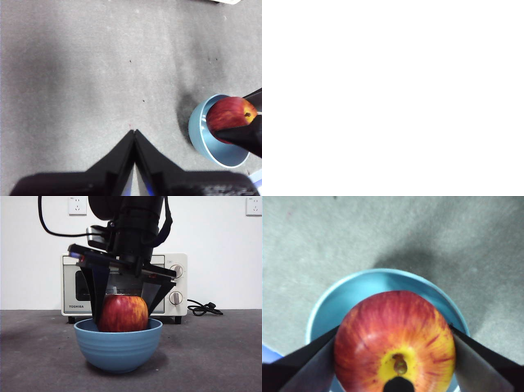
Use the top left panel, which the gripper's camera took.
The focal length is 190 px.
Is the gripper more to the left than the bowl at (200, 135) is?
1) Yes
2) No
1) Yes
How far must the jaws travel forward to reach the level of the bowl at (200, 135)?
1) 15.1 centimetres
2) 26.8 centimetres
1) 15.1 centimetres
